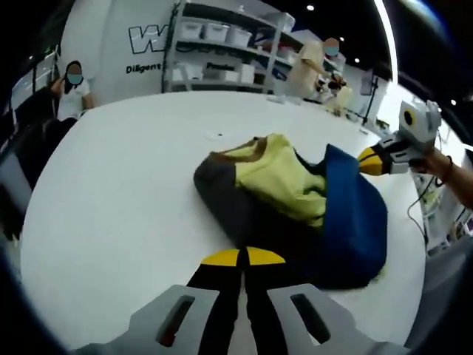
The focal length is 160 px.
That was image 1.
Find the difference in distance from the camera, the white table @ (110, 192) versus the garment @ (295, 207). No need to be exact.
38 mm

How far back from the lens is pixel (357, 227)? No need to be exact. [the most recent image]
113 mm

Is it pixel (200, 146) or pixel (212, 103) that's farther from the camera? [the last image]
pixel (212, 103)

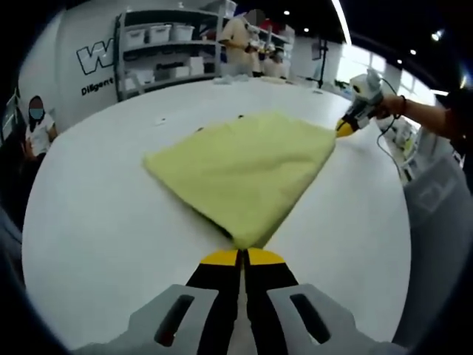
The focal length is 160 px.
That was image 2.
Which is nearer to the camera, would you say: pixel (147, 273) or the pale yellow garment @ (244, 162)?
pixel (147, 273)

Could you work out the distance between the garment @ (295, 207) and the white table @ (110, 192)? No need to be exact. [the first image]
233 mm

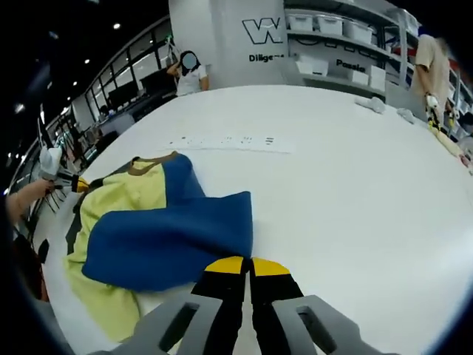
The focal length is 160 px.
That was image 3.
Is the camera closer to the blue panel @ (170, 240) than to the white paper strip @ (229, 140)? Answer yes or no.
yes

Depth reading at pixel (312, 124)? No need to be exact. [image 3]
312 mm

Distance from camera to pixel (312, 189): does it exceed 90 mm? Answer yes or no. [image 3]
yes

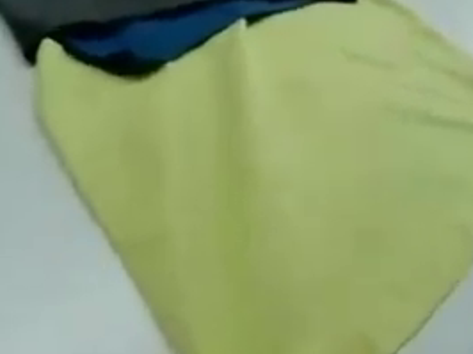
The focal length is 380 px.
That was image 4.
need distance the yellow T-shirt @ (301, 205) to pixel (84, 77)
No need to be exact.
131 mm

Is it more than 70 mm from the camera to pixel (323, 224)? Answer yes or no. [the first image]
yes

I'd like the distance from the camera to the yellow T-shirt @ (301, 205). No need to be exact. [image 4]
165 mm

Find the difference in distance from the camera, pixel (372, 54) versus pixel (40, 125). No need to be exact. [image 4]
91 mm

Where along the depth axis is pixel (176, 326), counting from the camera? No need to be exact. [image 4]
126 mm

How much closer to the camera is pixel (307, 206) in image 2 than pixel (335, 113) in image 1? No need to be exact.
1029 mm

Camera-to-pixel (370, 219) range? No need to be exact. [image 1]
124 mm

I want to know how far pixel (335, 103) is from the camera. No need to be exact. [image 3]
424 mm

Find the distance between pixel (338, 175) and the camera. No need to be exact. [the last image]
181 mm

